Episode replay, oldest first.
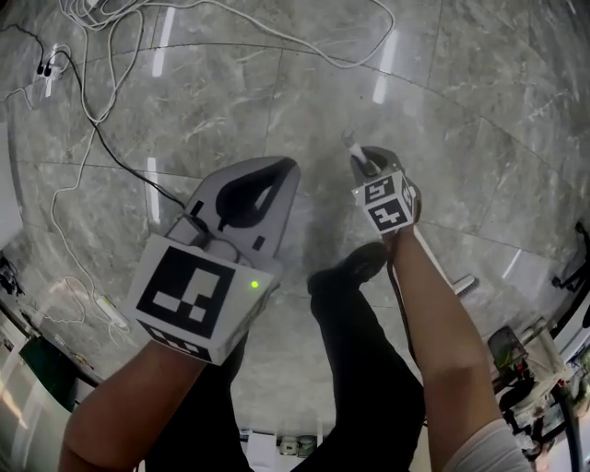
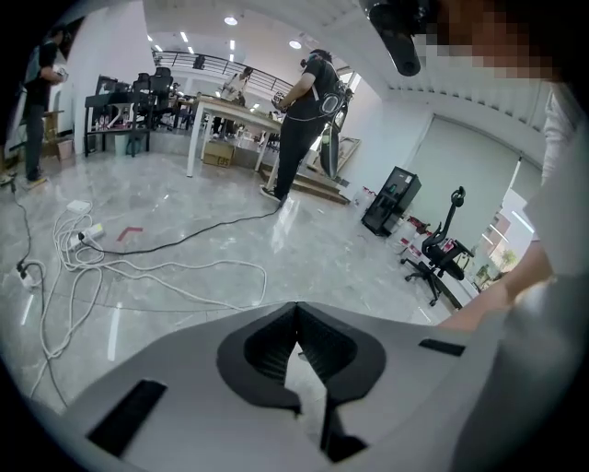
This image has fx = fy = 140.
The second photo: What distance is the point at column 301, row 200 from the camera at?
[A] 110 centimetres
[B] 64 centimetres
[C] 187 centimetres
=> [C]
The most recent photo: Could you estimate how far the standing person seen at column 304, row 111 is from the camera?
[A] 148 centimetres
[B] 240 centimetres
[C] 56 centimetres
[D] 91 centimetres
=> [D]
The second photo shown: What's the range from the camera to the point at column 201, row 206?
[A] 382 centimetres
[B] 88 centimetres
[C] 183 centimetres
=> [B]
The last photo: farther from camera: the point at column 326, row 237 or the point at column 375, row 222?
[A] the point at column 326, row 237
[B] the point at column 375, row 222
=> [B]
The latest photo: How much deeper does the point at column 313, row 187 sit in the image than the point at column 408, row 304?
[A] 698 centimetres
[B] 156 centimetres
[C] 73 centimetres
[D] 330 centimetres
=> [B]
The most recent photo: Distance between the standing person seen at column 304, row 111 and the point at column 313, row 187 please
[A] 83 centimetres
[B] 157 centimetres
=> [B]
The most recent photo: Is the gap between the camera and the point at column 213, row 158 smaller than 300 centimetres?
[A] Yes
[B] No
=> [A]
